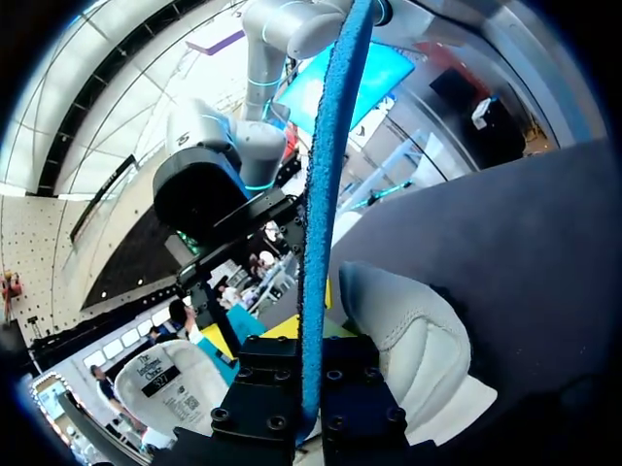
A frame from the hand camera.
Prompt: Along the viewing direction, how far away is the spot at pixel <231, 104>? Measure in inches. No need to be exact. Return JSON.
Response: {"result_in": 180}

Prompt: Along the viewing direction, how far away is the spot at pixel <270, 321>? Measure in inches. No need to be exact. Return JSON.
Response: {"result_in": 28}

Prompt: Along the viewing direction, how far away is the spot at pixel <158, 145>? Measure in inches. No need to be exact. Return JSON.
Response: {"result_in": 166}

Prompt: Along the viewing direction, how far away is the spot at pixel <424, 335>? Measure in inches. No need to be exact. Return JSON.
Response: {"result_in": 3}

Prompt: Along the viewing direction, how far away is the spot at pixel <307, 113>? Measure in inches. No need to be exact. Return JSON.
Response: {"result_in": 55}

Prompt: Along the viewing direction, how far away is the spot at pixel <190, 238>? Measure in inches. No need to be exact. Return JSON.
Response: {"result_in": 7}

